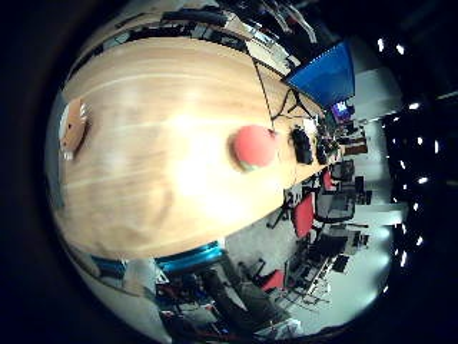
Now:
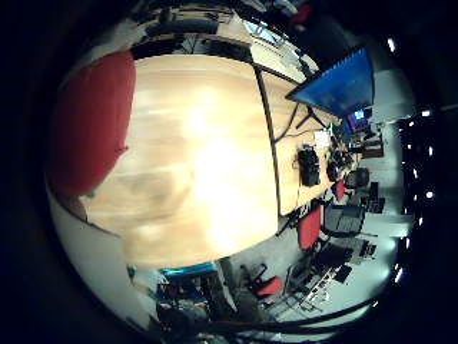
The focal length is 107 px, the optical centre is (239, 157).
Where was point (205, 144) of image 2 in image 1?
[216, 106]
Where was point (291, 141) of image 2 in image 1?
[285, 121]
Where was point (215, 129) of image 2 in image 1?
[224, 96]
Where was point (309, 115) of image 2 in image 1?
[297, 104]
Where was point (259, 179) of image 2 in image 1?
hidden
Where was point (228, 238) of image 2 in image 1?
[239, 207]
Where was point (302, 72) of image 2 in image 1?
[289, 68]
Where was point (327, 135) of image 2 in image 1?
[313, 124]
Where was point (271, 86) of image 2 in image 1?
[264, 76]
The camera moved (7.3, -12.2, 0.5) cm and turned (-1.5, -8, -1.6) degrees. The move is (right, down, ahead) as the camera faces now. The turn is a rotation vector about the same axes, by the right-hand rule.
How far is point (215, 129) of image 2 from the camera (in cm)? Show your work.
Match in image 1: (224, 96)
Lens distortion: too large to triangulate
Depth by eye ≈ 30.7 cm
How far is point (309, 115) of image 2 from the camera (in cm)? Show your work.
Match in image 1: (297, 104)
Lens distortion: too large to triangulate
Depth by eye ≈ 59.2 cm
